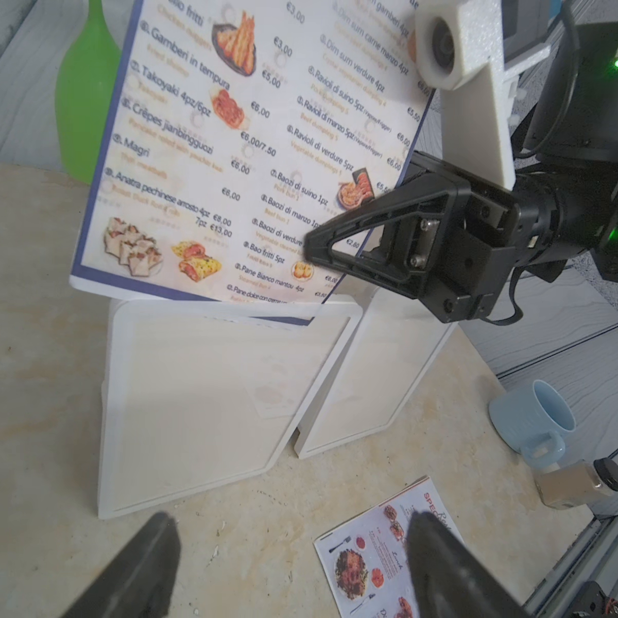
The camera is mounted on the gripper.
Operator: With respect to the image's vertical axis, is the DIM SUM INN menu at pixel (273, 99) displaced down or up from the blue mug?
Robot: up
Operator: in the photo, does the spice jar have to go down or up to get to the DIM SUM INN menu?
Robot: up
Operator: The blue mug is the destination. Which way should the DIM SUM INN menu be pushed: left or right?
Robot: right
Operator: The blue mug is where the DIM SUM INN menu needs to go. Does it have to move closer to the camera or farther from the camera?
Robot: farther
Operator: From the camera's view, to reach the spice jar, which way must the DIM SUM INN menu travel horizontally?
Robot: right
Operator: Does the blue mug come in wider than 8cm?
Robot: yes
Operator: The spice jar stays put; to reach it, must the DIM SUM INN menu move farther from the camera or closer to it?
Robot: farther
